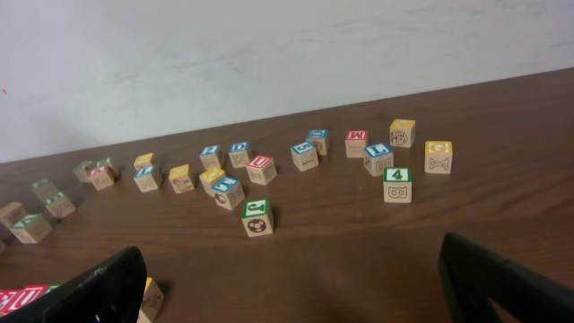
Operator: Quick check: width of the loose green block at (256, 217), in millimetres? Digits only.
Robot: 34
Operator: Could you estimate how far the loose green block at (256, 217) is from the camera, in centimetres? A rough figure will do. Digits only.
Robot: 33
